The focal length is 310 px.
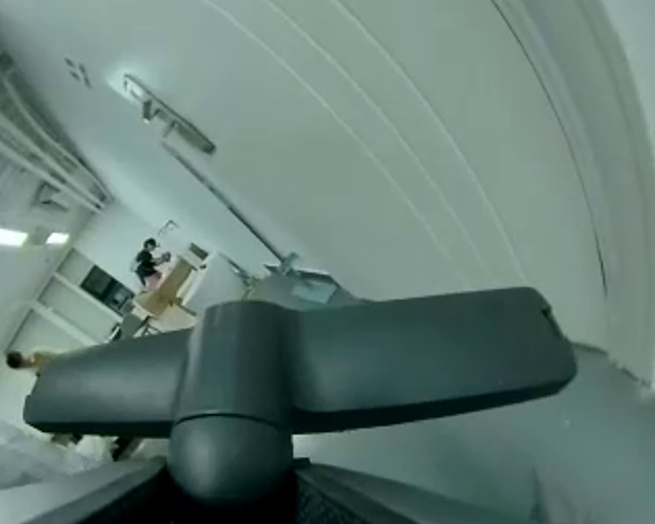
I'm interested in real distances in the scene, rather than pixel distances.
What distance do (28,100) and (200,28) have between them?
8.076 feet

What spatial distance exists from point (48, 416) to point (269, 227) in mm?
1332

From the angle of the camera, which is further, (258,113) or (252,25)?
(258,113)

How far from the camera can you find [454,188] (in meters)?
0.554

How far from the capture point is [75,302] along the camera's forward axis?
15.124 ft

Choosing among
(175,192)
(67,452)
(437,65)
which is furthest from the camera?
(175,192)

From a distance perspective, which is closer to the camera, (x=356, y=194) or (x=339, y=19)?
(x=339, y=19)

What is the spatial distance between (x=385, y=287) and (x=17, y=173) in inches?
152.79

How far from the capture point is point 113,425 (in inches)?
3.72

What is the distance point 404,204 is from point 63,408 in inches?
26.13

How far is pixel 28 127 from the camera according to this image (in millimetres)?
1840

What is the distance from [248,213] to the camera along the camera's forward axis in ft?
4.472

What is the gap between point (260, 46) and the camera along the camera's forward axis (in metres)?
0.484

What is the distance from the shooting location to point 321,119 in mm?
585

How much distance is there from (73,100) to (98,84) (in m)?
0.632

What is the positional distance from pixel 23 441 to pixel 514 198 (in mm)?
1656

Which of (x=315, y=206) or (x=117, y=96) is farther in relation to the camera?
(x=117, y=96)

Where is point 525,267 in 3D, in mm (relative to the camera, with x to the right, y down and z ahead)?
(380, 2, 596)

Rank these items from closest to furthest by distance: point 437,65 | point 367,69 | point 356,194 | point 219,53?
point 437,65 → point 367,69 → point 219,53 → point 356,194

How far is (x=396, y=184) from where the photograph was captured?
63.1cm

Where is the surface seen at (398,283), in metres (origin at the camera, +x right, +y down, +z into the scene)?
(0.220, 0.065, 1.003)

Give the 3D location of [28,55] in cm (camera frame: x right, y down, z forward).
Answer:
(-137.4, -112.7, 98.6)

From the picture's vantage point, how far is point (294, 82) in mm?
530
